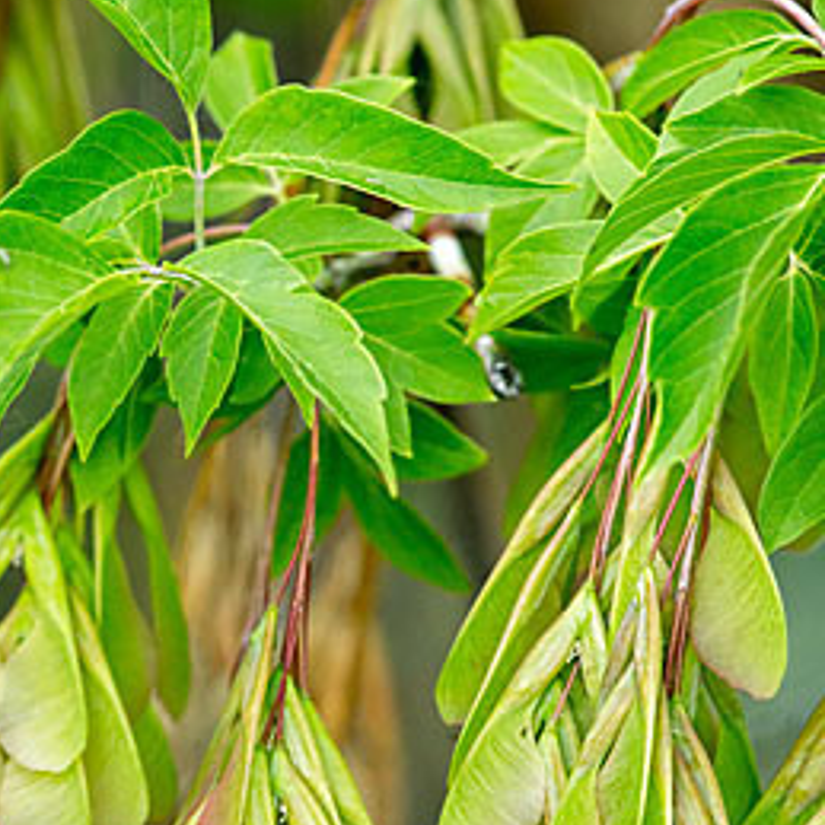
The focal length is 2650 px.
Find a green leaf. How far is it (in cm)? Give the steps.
Location: (367, 151)
Endpoints: (237, 119), (543, 189)
Span in pixels = √((543 − 237)² + (189 − 119)²) = 314 px
Physical span ≈ 4.7 cm
Distance = focal length × physical span ÷ span in pixels = 2650 × 4.7 ÷ 314 = 39.7 cm
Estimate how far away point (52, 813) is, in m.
0.42
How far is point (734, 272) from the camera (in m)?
0.38
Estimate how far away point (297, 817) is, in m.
0.41
